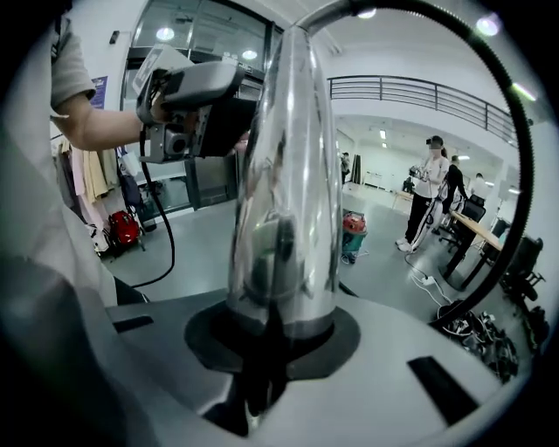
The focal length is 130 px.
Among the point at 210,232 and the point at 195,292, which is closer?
the point at 195,292

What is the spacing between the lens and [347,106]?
2864 millimetres

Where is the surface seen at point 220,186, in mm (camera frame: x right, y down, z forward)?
(-1090, -649, 2488)

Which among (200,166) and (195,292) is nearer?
(195,292)

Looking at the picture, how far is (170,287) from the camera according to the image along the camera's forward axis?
0.888 meters

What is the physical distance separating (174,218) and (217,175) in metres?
1.115

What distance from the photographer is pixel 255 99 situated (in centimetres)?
214.4

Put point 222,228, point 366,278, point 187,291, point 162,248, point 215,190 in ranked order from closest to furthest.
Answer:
point 187,291
point 366,278
point 162,248
point 222,228
point 215,190

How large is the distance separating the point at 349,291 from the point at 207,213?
2.303 meters

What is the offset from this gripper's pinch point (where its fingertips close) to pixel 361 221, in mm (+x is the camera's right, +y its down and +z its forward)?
(897, -28, 1124)

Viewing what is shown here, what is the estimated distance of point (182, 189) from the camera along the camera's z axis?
200.5cm

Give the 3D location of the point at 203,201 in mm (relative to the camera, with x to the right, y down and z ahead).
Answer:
(-1352, -335, 2323)

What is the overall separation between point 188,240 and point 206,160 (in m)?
1.453

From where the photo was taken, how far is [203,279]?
1027 mm

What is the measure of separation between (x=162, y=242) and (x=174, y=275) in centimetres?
66.1

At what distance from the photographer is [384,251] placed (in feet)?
4.700

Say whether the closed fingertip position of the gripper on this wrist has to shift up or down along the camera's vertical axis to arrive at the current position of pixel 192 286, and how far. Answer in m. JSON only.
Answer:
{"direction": "down", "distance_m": 0.526}

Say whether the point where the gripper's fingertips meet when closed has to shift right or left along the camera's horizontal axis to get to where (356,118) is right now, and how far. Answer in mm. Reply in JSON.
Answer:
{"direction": "right", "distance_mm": 2453}

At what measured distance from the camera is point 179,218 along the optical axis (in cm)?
194.4

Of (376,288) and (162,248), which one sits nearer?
(376,288)

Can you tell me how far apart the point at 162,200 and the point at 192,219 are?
0.661m

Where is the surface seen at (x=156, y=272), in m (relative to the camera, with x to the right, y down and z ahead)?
(-1.162, 0.531, 0.985)

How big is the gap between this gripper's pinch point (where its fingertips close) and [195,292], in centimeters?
116.4

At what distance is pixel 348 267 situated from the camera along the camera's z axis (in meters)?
1.222

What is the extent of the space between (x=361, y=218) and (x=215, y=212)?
7.150ft

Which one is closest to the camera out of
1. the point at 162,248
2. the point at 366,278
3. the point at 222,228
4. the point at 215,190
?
the point at 366,278

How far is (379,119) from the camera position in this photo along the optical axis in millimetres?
2554
